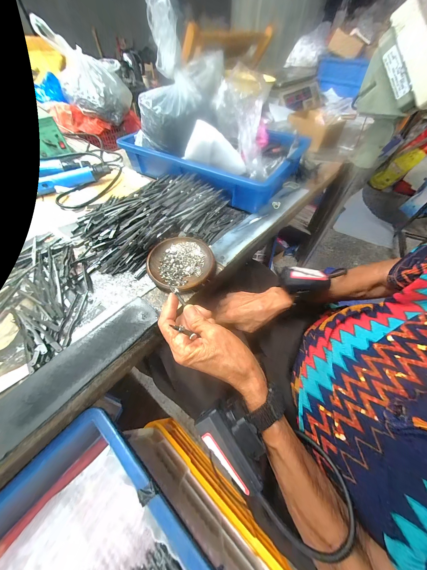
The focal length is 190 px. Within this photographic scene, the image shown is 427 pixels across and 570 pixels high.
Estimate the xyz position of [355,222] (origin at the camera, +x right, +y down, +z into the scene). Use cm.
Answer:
(101.2, -44.5, 134.3)

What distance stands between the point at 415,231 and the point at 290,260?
903 millimetres

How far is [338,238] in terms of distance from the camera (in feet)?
4.357

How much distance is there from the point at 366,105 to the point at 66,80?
37.00 inches

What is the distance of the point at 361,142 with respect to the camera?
0.524 meters

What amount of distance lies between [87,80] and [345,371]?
1085 mm

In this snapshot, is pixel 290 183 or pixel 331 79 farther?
pixel 331 79

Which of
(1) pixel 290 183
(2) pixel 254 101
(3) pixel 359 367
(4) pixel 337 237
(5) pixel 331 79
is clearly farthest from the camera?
(4) pixel 337 237

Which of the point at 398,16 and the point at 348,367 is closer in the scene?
the point at 348,367

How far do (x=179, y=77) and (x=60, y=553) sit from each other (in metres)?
0.782

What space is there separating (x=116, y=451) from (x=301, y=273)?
336mm

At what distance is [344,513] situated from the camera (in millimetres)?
168

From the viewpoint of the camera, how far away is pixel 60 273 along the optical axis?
1.009 ft

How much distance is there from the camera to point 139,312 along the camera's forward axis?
0.923 ft

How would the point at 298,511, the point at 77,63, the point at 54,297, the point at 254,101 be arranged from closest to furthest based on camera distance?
the point at 298,511 < the point at 54,297 < the point at 254,101 < the point at 77,63

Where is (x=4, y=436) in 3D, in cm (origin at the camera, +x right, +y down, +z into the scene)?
(-21.6, 15.6, 19.5)

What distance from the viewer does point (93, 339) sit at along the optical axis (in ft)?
0.836

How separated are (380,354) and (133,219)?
407 mm

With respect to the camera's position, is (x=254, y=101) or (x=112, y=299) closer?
(x=112, y=299)

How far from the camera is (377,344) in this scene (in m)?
0.199

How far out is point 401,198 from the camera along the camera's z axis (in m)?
1.542

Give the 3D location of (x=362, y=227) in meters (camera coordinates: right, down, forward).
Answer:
(1.045, -0.405, 1.328)

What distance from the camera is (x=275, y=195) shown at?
45.9cm
